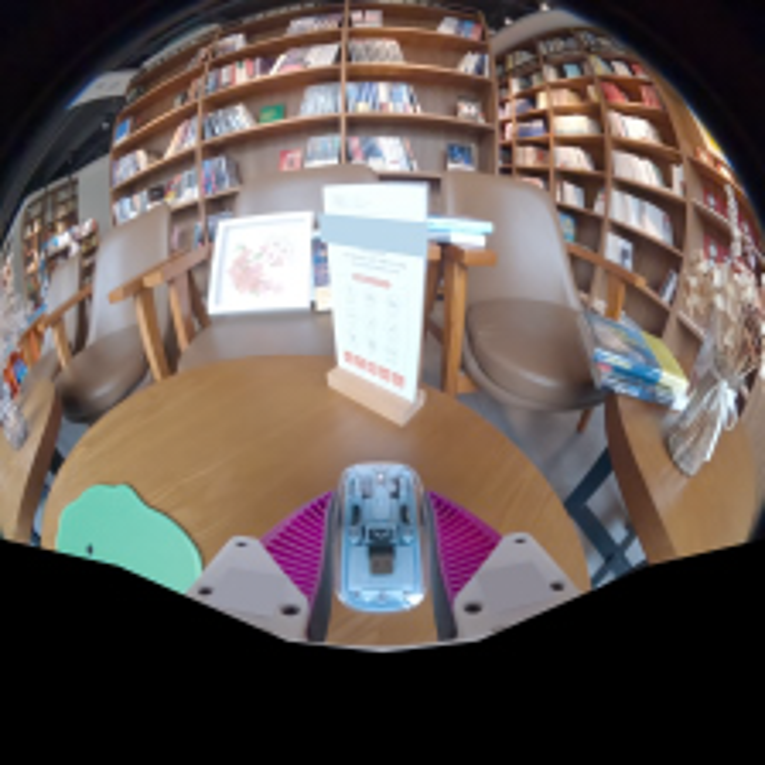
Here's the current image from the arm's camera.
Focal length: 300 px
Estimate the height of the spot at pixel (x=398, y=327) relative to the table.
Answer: 9.6 centimeters
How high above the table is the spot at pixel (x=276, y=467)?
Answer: 0.0 centimeters
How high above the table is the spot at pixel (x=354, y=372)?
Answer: 2.3 centimeters
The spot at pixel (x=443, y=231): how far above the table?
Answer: 12.6 centimeters
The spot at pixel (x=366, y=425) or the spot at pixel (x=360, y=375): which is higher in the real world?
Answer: the spot at pixel (x=360, y=375)
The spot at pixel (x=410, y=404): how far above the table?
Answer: 1.6 centimeters
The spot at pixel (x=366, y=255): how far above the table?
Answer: 15.6 centimeters
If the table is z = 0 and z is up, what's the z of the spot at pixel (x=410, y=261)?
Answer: 15.8 centimeters
